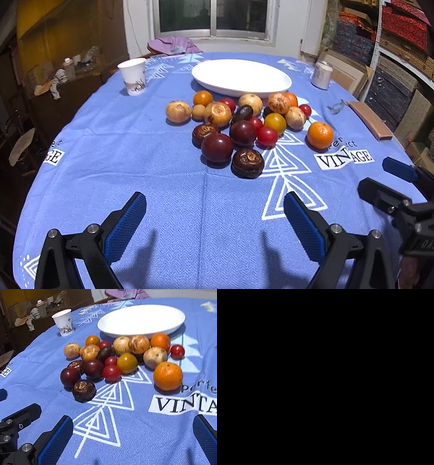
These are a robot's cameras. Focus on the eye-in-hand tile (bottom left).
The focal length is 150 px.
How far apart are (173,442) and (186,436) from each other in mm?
17

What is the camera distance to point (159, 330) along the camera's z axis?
0.305 metres

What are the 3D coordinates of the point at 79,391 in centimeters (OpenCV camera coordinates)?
(-4.9, 2.3, 24.3)

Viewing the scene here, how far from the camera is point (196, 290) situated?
1.094 m

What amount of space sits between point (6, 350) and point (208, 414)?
229.3 cm

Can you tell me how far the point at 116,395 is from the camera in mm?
242

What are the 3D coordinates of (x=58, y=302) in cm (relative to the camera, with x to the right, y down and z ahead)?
(-63.3, -87.3, 155.3)

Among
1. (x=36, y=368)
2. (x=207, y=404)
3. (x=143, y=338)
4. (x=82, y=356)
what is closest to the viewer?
(x=207, y=404)

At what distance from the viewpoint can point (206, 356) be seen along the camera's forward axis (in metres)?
0.253

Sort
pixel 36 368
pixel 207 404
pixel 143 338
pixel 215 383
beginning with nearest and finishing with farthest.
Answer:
pixel 207 404, pixel 215 383, pixel 143 338, pixel 36 368

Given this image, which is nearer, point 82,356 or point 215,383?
point 215,383

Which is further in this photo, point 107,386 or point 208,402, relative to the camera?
point 107,386

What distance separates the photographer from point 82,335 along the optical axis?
473 millimetres

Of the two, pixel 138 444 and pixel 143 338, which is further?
pixel 143 338

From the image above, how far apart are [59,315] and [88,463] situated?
0.504 m

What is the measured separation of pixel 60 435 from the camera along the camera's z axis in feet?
0.309

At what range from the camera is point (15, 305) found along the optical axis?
1.541 m

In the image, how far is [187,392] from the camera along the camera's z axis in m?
0.206

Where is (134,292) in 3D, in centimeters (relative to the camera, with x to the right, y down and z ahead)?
(19.9, -71.5, 110.4)

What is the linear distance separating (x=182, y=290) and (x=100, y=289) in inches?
34.97

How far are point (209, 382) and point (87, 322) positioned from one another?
0.503 m

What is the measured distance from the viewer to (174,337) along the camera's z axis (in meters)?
0.342

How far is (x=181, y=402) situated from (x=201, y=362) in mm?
112
